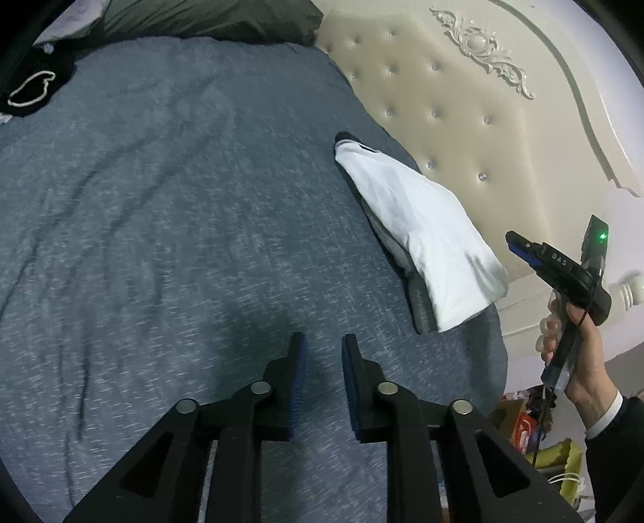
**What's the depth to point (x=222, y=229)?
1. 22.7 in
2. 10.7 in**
2.

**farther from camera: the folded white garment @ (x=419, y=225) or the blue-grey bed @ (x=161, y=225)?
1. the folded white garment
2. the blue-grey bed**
1.

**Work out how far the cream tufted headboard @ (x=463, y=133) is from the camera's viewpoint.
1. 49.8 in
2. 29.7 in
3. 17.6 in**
3.

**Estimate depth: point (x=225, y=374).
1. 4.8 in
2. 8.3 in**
2.

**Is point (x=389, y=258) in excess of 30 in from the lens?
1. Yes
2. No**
2.

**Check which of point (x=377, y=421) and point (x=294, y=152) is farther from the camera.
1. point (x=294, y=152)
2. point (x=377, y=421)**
1.

